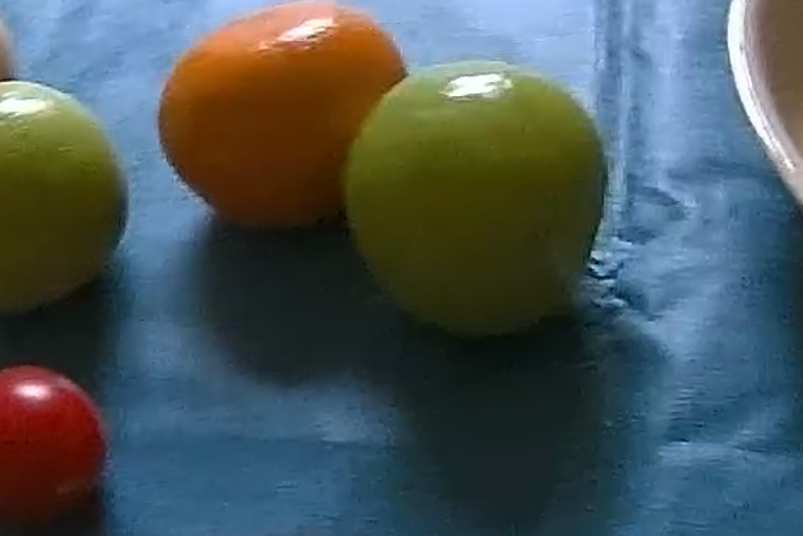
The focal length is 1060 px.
The apple at <472, 176> is roughly 5.0 cm across.
The distance between the lens and the apple at <472, 176> is 18.9 cm.
As the crow flies, the cloth at <707, 494> to the apple at <472, 176> is 7.2 cm.
